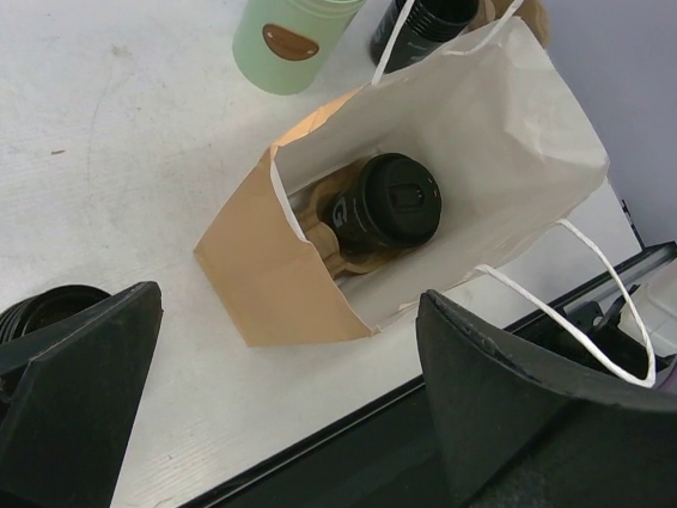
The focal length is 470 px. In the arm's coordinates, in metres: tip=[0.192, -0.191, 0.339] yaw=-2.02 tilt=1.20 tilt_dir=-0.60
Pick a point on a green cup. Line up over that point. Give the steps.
Green cup: at (290, 30)
Spot straight below the gripper: (177, 352)
Offset right in the picture ≈ 0.068 m
Offset up in the picture ≈ 0.295 m
Picture right, in the arm's axes = (cos(yaw), sin(yaw)) = (cos(-2.02), sin(-2.02)) = (-0.434, -0.901)
Picture up, in the arm's axes = (-sin(yaw), cos(yaw)) = (0.901, -0.434)
Move = offset right * picture right + offset up * picture up = 0.068 * (-0.434, -0.901) + 0.295 * (0.901, -0.434) = (0.236, -0.189) m
New position = tip + move = (0.192, -0.191) + (0.236, -0.189) = (0.428, -0.380) m
Distance to move = sqrt(0.236^2 + (-0.189)^2) = 0.302 m
Lined up before the move (within 0.02 m)? 0.302 >= 0.02, so no
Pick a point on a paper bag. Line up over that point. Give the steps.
Paper bag: at (489, 117)
Spot straight below the gripper: (177, 352)
Offset right in the picture ≈ 0.193 m
Offset up in the picture ≈ 0.168 m
Picture right, in the arm's axes = (cos(yaw), sin(yaw)) = (cos(-2.02), sin(-2.02)) = (-0.434, -0.901)
Picture up, in the arm's axes = (-sin(yaw), cos(yaw)) = (0.901, -0.434)
Move = offset right * picture right + offset up * picture up = 0.193 * (-0.434, -0.901) + 0.168 * (0.901, -0.434) = (0.068, -0.247) m
New position = tip + move = (0.192, -0.191) + (0.068, -0.247) = (0.260, -0.438) m
Distance to move = sqrt(0.068^2 + (-0.247)^2) = 0.256 m
Lined up before the move (within 0.02 m)? 0.256 >= 0.02, so no
